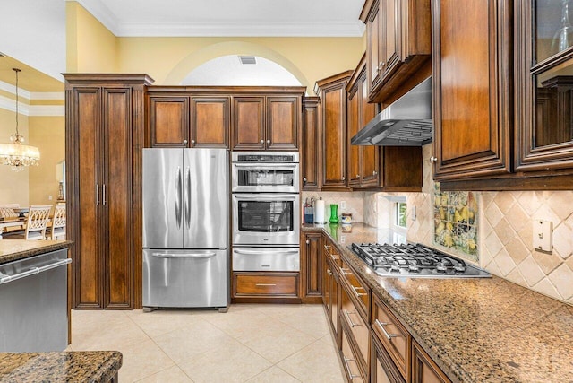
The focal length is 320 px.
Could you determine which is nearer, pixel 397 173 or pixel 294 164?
pixel 397 173

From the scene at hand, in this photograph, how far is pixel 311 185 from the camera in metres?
3.76

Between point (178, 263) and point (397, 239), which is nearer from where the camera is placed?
point (397, 239)

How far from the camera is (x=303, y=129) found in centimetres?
377

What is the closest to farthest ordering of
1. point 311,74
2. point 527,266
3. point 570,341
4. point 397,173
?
point 570,341 → point 527,266 → point 397,173 → point 311,74

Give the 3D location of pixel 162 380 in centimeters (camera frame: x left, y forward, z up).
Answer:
(86, 219, -131)

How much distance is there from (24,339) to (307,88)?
367 centimetres

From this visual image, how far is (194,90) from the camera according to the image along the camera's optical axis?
356cm

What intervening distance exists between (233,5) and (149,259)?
298 centimetres

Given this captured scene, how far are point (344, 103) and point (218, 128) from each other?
1417 mm

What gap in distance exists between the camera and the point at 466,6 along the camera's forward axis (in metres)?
1.12

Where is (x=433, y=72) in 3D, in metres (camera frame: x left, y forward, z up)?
(-0.64, 1.38, 0.52)

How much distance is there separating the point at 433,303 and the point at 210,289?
8.90 ft

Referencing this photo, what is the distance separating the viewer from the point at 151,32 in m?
4.04

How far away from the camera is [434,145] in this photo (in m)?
1.37

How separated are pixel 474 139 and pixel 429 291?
614mm

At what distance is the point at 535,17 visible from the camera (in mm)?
822

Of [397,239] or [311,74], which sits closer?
[397,239]

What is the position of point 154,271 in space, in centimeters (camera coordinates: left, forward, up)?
(142, 341, -86)

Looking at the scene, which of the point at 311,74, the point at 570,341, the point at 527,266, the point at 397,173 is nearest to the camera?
the point at 570,341

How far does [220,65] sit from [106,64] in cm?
193

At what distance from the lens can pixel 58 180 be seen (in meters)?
8.44

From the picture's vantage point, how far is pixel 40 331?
7.71ft
